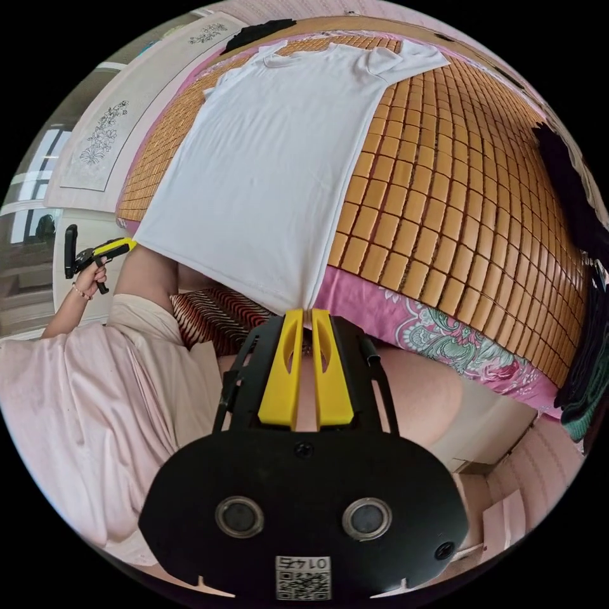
true distance the point at x=266, y=183 to the point at x=351, y=244 = 0.134 m.
estimated 3D distance, the point at x=333, y=441 to the point at x=180, y=305 = 0.341 m.
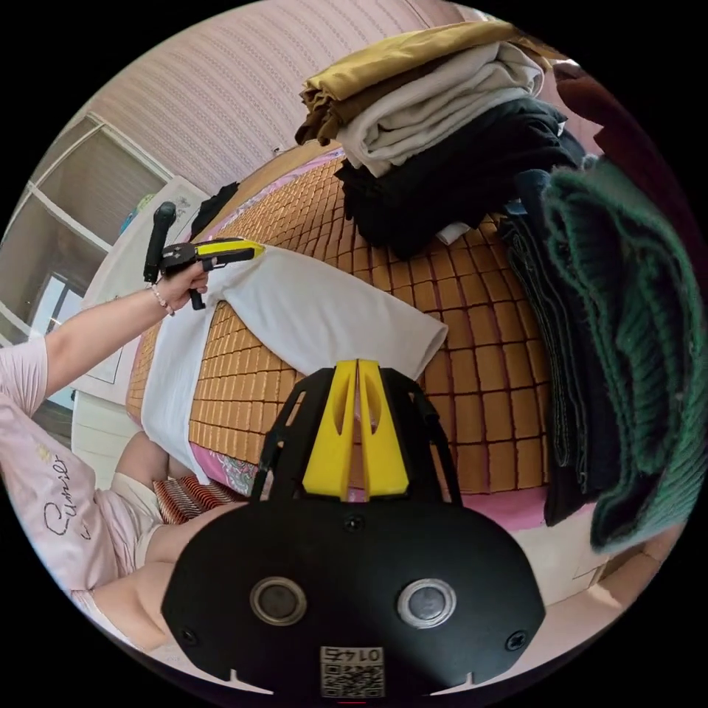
true distance the point at x=331, y=183 to the point at x=507, y=291 = 0.431 m.
estimated 3D distance, the point at x=294, y=442 to the point at x=383, y=428 = 0.034 m.
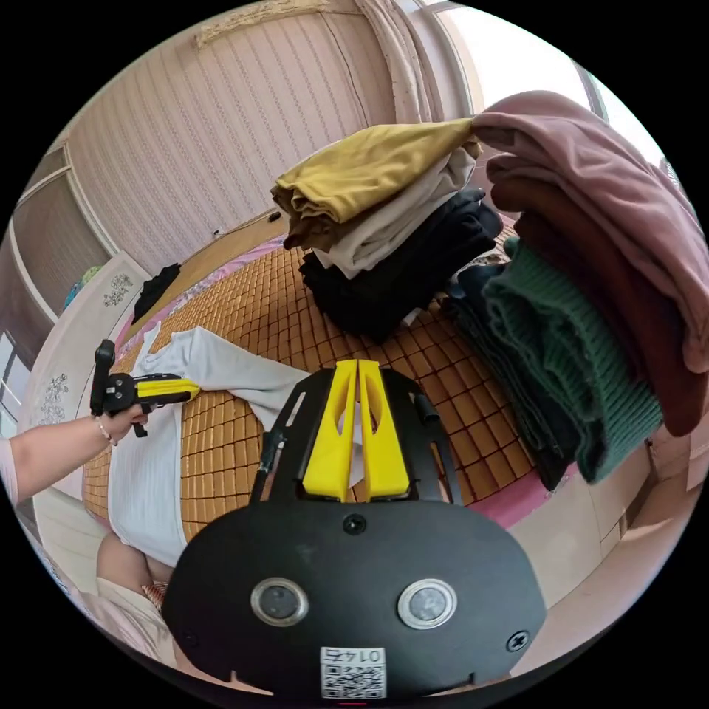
true distance the point at x=216, y=495 to the point at x=416, y=522 = 0.282 m.
estimated 3D distance, the point at x=530, y=262 to the point at x=501, y=466 = 0.180 m.
